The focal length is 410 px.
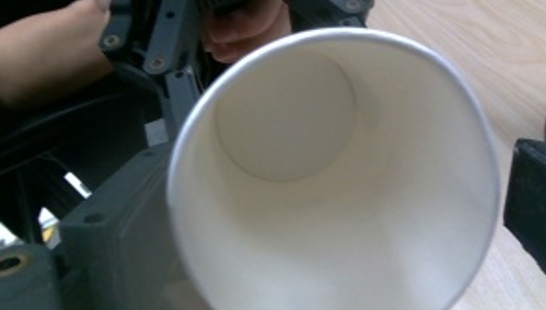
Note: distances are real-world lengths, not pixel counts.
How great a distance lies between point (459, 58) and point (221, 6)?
21.4 cm

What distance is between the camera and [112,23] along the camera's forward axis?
154mm

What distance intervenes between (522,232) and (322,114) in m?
0.074

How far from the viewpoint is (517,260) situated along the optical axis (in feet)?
0.592

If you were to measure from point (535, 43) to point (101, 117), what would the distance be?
377mm

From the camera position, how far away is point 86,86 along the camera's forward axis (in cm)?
37.9

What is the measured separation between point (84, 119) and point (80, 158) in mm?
56

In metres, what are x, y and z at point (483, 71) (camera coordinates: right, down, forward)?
(0.157, -0.062, 0.283)

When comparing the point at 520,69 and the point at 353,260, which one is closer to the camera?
the point at 353,260

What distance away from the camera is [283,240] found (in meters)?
0.123

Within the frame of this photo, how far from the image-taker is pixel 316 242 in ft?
0.402

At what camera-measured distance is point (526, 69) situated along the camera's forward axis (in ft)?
0.878

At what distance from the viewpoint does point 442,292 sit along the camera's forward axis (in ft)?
0.306

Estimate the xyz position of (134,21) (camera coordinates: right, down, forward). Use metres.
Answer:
(-0.052, -0.051, 0.156)

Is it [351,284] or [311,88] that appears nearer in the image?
[351,284]

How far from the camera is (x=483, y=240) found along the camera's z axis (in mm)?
87

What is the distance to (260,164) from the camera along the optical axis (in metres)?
0.150

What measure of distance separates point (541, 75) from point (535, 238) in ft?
0.757

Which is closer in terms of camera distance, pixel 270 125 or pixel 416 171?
pixel 416 171

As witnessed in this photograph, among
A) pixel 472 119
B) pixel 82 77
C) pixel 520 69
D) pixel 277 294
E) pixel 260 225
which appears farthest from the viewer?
pixel 82 77

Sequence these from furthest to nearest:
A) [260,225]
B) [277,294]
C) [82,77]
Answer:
[82,77], [260,225], [277,294]

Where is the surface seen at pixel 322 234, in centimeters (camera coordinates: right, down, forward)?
(1.6, 2.5, 12.5)

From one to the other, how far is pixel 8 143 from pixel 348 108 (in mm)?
355
